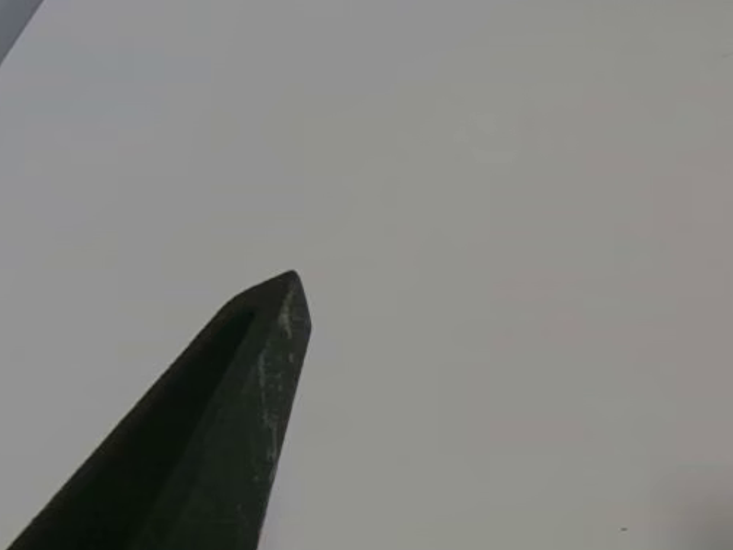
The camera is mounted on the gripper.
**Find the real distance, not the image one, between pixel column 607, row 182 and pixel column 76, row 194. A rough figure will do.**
Straight line: 17 cm.

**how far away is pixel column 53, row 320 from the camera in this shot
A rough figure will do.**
Looks like 29 cm.

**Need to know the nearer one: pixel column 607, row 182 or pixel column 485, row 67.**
Pixel column 607, row 182 is the nearer one.

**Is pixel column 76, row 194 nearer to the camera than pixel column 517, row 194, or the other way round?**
It looks like pixel column 517, row 194 is nearer.

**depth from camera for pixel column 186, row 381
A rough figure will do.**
It's about 10 cm away.

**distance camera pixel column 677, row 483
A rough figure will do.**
19 cm or so.

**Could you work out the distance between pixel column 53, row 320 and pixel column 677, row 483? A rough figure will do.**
About 18 cm.

